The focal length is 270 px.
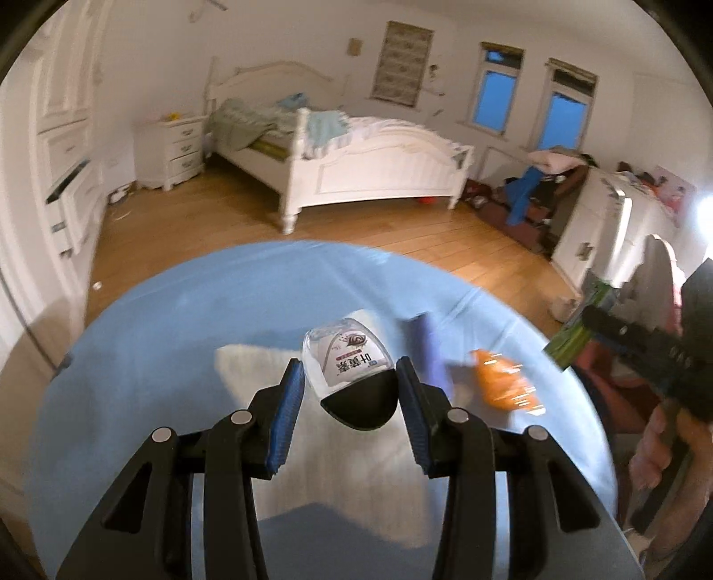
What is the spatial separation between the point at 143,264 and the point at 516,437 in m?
1.523

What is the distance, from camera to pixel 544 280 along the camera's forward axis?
1866 millimetres

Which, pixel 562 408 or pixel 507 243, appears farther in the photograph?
pixel 507 243

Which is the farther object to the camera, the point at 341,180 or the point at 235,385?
the point at 341,180

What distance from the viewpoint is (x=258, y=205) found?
1773 millimetres

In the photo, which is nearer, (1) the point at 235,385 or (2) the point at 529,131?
(1) the point at 235,385

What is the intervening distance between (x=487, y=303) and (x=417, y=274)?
103mm

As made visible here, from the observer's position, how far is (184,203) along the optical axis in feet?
5.503

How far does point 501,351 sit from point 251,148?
1979 millimetres

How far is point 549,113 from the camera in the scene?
2.102 m

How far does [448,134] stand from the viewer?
3214 millimetres

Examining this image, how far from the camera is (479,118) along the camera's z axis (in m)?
2.861

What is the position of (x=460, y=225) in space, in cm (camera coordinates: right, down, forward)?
(100.9, -67.3, 231.6)

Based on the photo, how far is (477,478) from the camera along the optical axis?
4.9cm

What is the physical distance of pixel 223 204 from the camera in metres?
1.734

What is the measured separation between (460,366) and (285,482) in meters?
0.190

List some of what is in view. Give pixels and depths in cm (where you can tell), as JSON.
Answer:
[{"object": "round table", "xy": [134, 339], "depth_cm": 18.9}, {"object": "crumpled white tissue", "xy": [250, 370], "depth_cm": 20.6}, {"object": "orange wrapper", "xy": [506, 386], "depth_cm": 21.1}, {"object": "small clear bottle", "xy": [346, 359]}, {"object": "white bed", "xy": [374, 165], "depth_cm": 165.4}]

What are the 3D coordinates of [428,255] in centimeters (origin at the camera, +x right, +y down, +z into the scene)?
(49.2, -27.4, 167.9)
